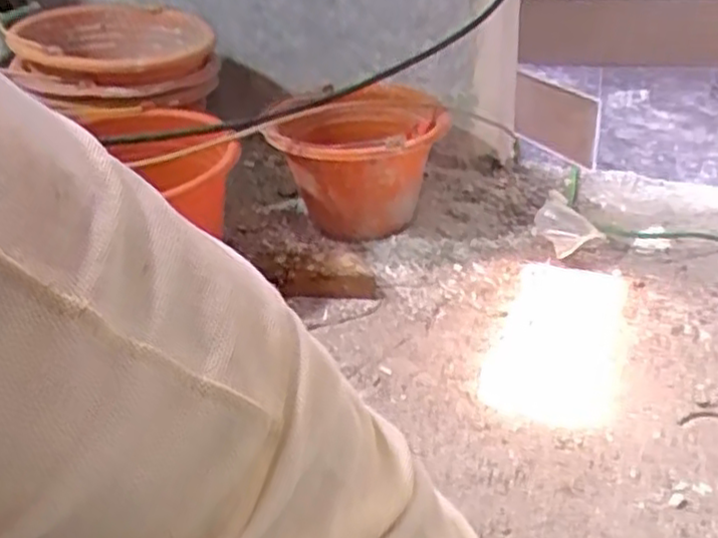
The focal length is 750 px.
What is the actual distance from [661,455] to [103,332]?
67.0 centimetres

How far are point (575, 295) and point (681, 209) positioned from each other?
32.4cm

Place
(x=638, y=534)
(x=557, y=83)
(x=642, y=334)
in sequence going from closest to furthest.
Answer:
(x=638, y=534), (x=642, y=334), (x=557, y=83)

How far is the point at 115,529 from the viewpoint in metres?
0.168

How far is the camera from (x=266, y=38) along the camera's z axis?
50.22 inches

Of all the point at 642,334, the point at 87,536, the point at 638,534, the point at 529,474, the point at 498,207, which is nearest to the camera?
the point at 87,536

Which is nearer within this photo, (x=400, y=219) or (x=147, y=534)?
(x=147, y=534)

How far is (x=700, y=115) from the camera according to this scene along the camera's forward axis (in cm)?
194.3

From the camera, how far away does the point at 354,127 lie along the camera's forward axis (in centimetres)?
118.1

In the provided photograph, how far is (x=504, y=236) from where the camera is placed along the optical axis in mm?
1109

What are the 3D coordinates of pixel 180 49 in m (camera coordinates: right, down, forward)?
(-0.289, -0.355, 1.217)

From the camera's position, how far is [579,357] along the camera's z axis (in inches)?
34.50

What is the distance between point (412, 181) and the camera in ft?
3.579

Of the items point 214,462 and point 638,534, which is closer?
point 214,462

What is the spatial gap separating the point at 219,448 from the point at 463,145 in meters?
1.118

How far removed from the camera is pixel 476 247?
1.091 meters

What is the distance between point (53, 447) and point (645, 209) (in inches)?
45.32

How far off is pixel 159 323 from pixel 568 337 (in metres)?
0.790

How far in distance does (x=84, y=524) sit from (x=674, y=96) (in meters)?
2.086

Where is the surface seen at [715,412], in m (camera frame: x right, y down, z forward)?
(0.369, 0.148, 0.780)

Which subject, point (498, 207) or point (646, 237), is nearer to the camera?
point (646, 237)

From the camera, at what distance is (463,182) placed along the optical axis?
1.248 metres

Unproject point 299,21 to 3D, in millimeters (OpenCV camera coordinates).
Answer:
(-103, -429, 1305)
